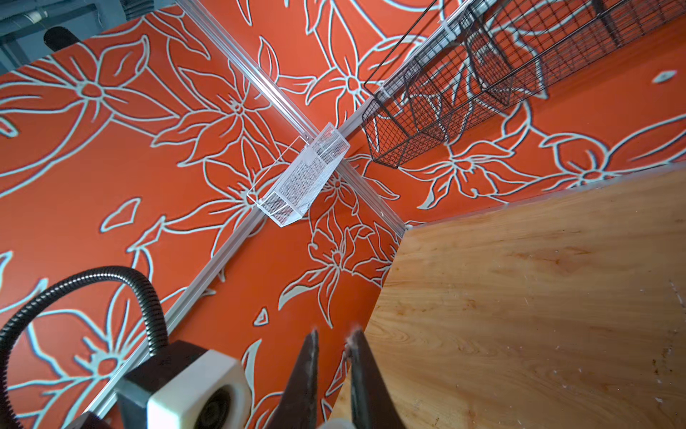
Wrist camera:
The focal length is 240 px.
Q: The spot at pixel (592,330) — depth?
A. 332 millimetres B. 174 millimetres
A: A
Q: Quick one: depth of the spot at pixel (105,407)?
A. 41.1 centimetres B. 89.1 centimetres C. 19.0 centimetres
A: A
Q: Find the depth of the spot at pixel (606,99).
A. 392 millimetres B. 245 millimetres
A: A
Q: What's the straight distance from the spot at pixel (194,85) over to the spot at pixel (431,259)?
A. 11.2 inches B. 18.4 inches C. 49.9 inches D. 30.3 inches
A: D
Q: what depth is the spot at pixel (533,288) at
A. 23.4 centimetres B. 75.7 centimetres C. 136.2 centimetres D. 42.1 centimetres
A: D
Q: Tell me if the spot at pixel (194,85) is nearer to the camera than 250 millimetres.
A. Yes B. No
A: B
